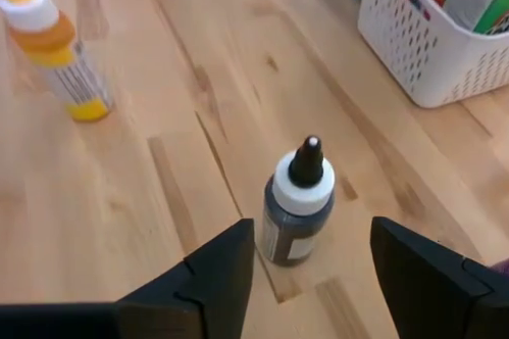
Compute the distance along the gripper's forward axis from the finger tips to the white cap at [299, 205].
3.8 centimeters.
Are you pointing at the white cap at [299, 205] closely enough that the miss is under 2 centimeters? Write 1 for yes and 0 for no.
1
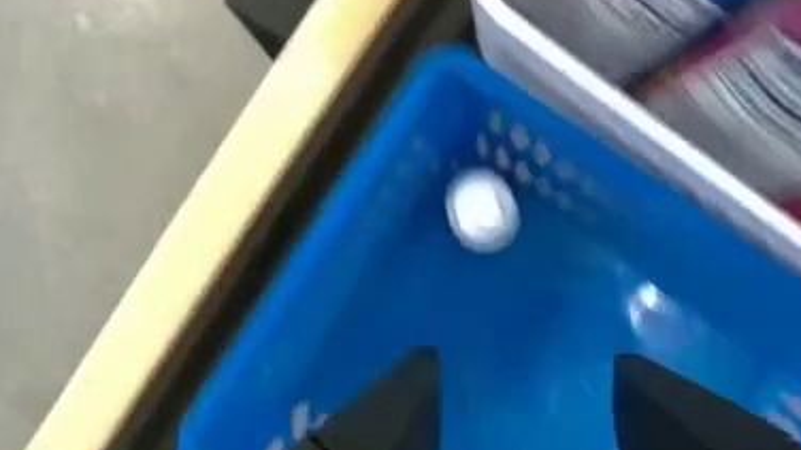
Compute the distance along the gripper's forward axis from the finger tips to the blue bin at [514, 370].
8.8 centimeters.
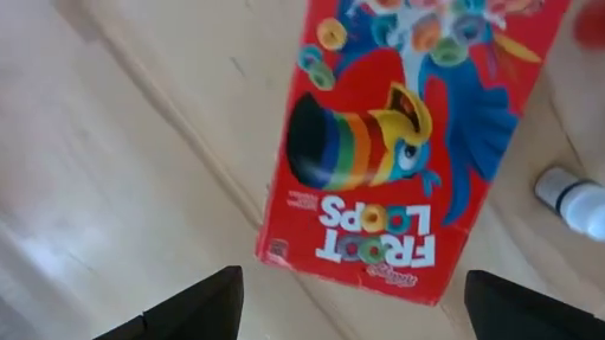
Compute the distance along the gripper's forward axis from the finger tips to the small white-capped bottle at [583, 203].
3.2 centimeters.
